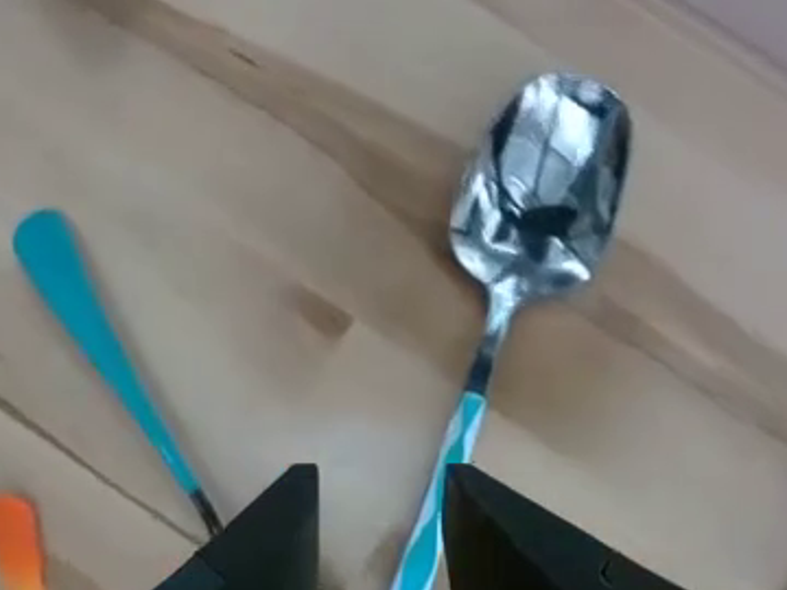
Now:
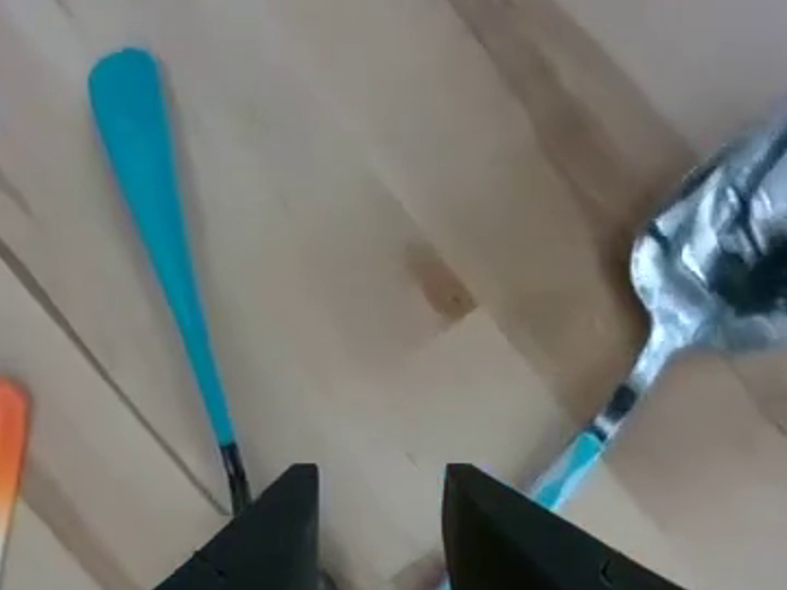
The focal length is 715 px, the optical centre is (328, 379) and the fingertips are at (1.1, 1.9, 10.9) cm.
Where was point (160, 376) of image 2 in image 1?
[128, 452]
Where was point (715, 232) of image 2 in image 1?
[498, 212]
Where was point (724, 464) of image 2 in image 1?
[592, 385]
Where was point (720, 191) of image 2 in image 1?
[485, 183]
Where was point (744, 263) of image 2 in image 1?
[526, 228]
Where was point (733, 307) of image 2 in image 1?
[535, 261]
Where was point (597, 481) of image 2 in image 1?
[492, 429]
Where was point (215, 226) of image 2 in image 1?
[135, 320]
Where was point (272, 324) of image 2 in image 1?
[200, 383]
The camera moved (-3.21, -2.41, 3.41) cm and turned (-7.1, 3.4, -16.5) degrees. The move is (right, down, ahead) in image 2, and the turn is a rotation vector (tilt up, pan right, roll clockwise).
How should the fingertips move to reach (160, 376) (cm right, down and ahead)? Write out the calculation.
In image 1: (128, 452)
Lens distortion: small
Corrected for the turn = (128, 452) rotated by (7.1, -3.4, 16.5) degrees = (82, 298)
Disparity in x = 82 − 160 = -78 px
Pixels from centre = 82 − 328 = -246 px
Depth = (focal length × move right − pixels from centre × move ahead) / disparity = (715 × (-3.21) − (-246) × 3.41) / (-78) = (-2295.15 − (-838.86)) / (-78) = -1456.29 / (-78) = 18.7 cm
Right of the camera = (x − centre x) × depth / focal length = (160 − 328) × 18.7 / 715 = -4.4 cm
Down from the camera = (y − centre y) × depth / focal length = (376 − 379) × 18.7 / 715 = -0.1 cm
From the fingertips = (right, down, depth) − fingertips = (-4.4, -0.1, 18.7) − (1.1, 1.9, 10.9) = (-5.5, -2.0, 7.8) cm
Between the fingers? no
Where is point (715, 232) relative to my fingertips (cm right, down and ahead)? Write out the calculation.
In image 1: (498, 212)
Lens distortion: small
Corrected for the turn = (498, 212) rotated by (7.1, -3.4, 16.5) degrees = (513, 171)
Disparity in x = 513 − 715 = -202 px
Pixels from centre = 513 − 328 = 185 px
Depth = (focal length × move right − pixels from centre × move ahead) / disparity = (715 × (-3.21) − 185 × 3.41) / (-202) = (-2295.15 − 630.85) / (-202) = -2926 / (-202) = 14.5 cm
Right of the camera = (x − centre x) × depth / focal length = (715 − 328) × 14.5 / 715 = 7.8 cm
Down from the camera = (y − centre y) × depth / focal length = (232 − 379) × 14.5 / 715 = -3.0 cm
From the fingertips = (right, down, depth) − fingertips = (7.8, -3.0, 14.5) − (1.1, 1.9, 10.9) = (6.7, -4.9, 3.6) cm
Between the fingers? no
